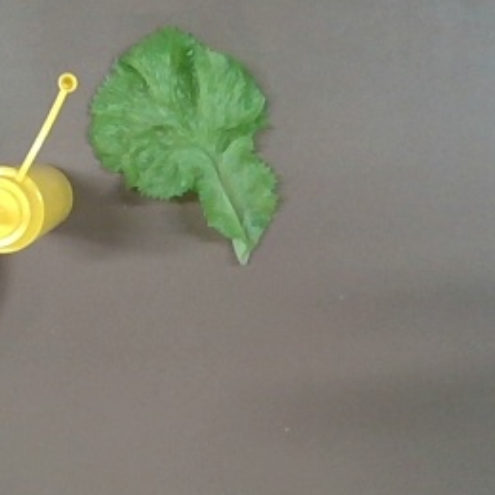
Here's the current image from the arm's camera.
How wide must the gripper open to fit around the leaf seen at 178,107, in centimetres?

14.1 centimetres

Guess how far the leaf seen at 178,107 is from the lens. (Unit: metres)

0.511 metres

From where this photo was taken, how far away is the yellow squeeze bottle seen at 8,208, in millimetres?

395 millimetres

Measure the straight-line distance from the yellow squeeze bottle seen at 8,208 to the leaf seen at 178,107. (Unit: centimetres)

17.0 centimetres

